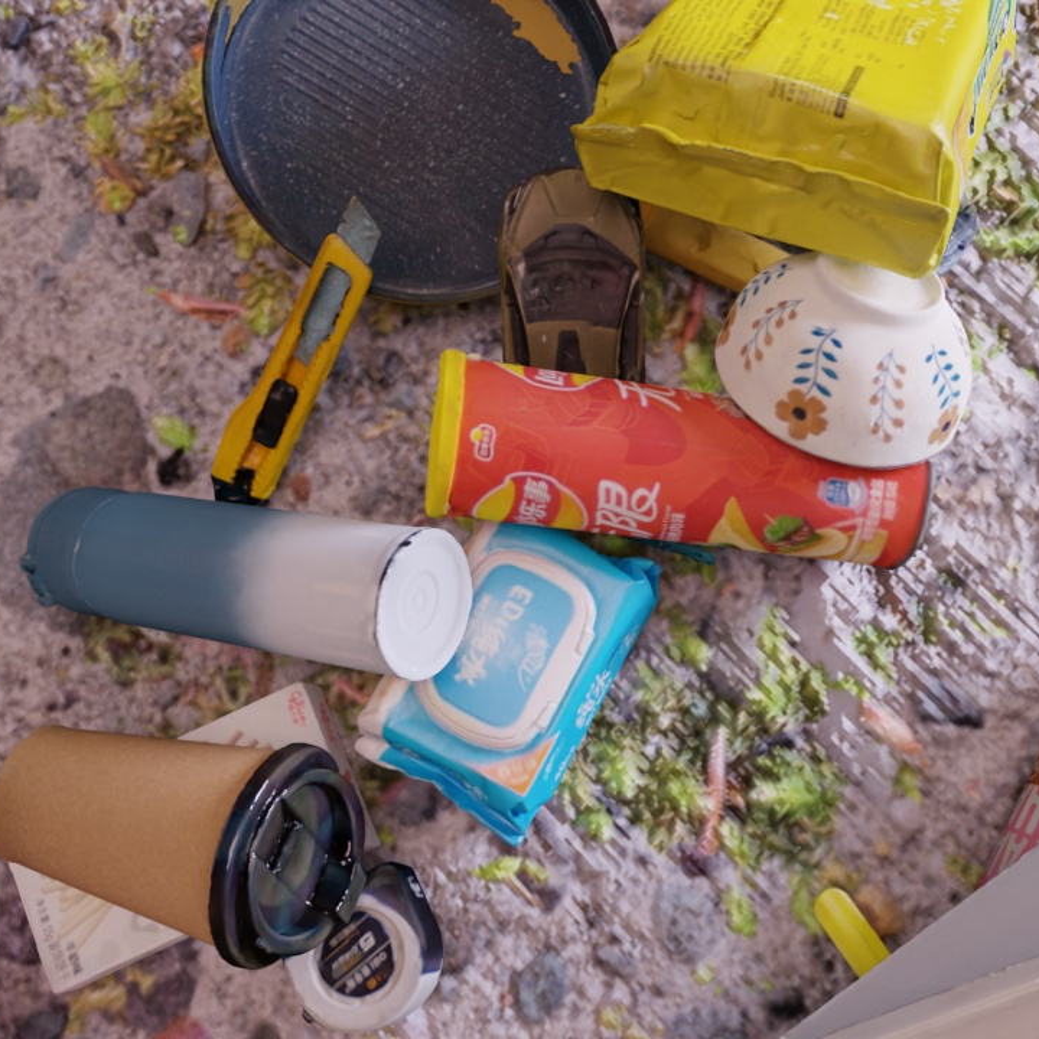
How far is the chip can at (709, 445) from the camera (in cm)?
58.2
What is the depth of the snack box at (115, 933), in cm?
61.3
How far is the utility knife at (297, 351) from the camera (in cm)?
62.3
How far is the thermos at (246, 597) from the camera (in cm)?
58.9
